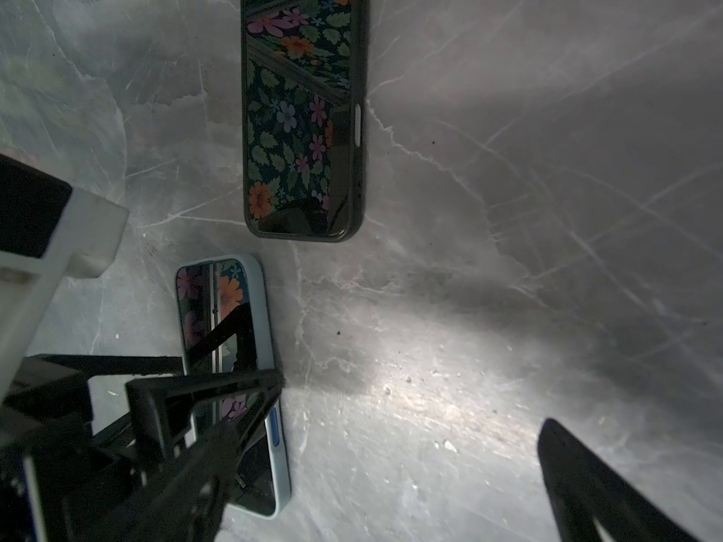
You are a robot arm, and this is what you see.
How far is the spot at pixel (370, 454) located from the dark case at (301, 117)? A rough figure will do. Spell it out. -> Seven inches
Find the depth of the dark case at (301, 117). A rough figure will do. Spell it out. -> Six inches
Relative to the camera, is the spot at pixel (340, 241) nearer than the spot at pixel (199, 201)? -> Yes
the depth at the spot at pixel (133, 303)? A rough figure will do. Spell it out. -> Ten inches
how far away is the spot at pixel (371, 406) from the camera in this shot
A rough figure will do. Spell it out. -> Six inches
